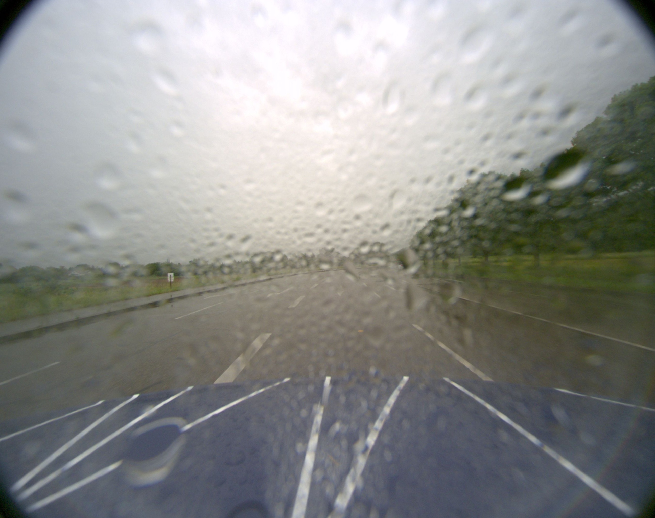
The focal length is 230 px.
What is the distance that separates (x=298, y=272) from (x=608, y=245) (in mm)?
85471

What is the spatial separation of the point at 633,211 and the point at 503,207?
7767 mm

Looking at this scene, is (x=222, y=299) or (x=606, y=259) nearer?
(x=222, y=299)

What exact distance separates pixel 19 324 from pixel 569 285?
22.7 m

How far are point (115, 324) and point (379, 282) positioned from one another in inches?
570

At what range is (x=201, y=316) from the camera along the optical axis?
8.12 m

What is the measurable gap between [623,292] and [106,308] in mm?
21732

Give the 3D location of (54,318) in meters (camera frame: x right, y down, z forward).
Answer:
(-9.95, 2.05, 8.33)

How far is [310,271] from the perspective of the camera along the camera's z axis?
42021 millimetres

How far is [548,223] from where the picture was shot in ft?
65.8

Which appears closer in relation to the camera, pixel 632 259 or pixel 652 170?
pixel 652 170

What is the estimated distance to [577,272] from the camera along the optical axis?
18227mm

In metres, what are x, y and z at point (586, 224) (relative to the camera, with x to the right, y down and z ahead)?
(21.68, -3.12, 19.36)

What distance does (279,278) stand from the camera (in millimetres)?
28261

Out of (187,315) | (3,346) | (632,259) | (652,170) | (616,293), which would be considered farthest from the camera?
(632,259)

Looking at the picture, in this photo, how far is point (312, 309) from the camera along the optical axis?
8212 mm

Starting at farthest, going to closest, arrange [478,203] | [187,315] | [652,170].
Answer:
[478,203]
[652,170]
[187,315]

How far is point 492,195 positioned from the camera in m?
23.7

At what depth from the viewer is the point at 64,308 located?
9.65m

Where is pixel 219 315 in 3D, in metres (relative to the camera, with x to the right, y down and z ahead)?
(-3.80, 1.88, 7.99)

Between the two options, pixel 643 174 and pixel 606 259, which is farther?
pixel 606 259

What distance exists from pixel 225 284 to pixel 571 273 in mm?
28212

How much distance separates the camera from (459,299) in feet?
31.8
